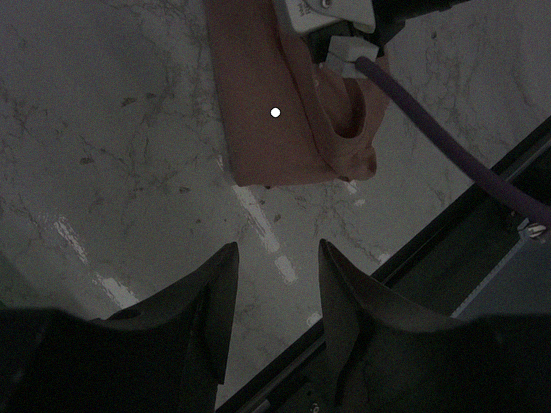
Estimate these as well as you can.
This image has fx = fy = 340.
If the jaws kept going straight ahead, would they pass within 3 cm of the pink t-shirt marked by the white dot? no
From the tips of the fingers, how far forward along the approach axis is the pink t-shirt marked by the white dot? 19.6 cm or so.
